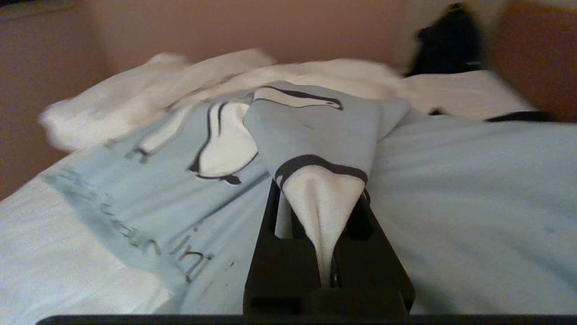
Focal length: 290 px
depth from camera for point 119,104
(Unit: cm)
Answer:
128 cm
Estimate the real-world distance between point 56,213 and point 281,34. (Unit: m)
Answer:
1.72 m
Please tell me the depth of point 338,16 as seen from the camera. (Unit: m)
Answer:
1.97 m
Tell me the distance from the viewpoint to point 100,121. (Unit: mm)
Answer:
1195 mm
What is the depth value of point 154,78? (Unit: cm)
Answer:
150 cm
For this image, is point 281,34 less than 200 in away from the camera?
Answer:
yes
